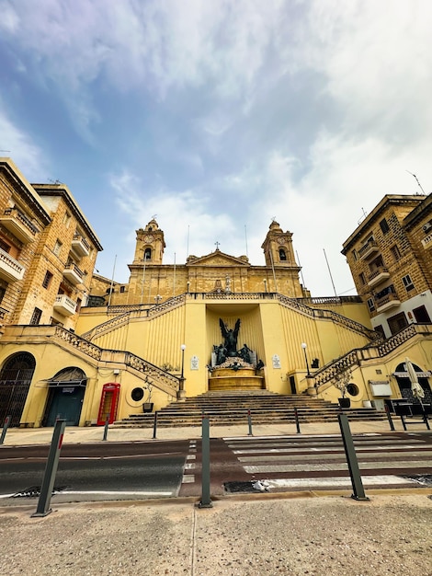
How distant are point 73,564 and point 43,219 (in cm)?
2586

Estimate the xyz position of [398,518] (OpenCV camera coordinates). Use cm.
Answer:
(188, 237, 263)

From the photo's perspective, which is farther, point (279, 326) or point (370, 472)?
point (279, 326)

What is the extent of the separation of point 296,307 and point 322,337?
3533 millimetres

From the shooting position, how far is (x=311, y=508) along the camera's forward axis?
2941mm

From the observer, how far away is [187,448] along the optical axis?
7.77 m

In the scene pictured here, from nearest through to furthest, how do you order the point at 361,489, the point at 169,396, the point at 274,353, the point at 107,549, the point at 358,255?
1. the point at 107,549
2. the point at 361,489
3. the point at 169,396
4. the point at 274,353
5. the point at 358,255

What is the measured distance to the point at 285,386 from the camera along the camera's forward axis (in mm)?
21016

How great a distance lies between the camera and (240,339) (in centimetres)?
2622

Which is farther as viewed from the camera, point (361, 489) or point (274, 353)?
point (274, 353)

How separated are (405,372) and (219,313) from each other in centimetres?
1607

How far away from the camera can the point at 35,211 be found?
21422 mm

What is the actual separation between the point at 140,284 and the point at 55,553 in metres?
37.1

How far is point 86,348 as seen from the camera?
55.3 ft

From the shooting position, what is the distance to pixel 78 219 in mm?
27188

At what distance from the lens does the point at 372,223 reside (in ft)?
95.5

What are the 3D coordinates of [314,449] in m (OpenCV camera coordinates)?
(2.71, 4.43, 7.01)

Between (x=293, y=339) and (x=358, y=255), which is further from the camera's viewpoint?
(x=358, y=255)

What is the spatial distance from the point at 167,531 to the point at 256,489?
1896mm

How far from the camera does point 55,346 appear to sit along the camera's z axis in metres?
16.6

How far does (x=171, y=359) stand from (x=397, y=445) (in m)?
17.3

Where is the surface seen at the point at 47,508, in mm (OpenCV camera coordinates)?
(-2070, 2701, 3133)

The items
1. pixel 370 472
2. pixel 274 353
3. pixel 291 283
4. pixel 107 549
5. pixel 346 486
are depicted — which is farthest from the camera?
pixel 291 283
